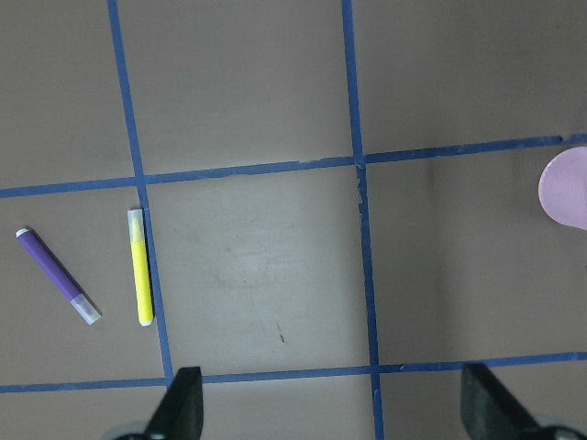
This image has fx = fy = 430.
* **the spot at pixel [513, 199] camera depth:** 44.7 cm
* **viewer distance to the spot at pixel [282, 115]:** 45.0 cm
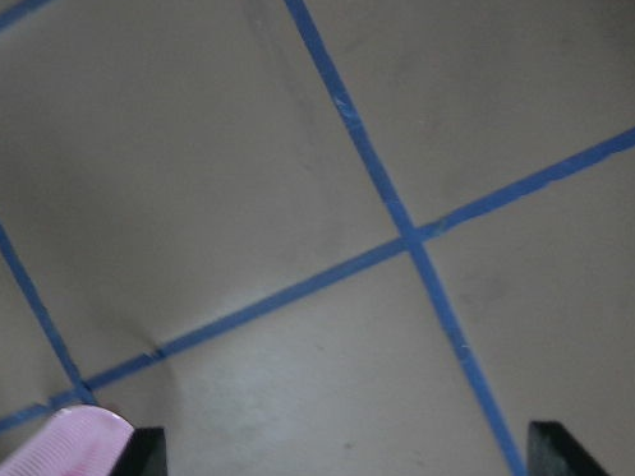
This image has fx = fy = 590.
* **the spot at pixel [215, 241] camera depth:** 37.8 cm
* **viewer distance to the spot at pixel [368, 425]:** 39.2 cm
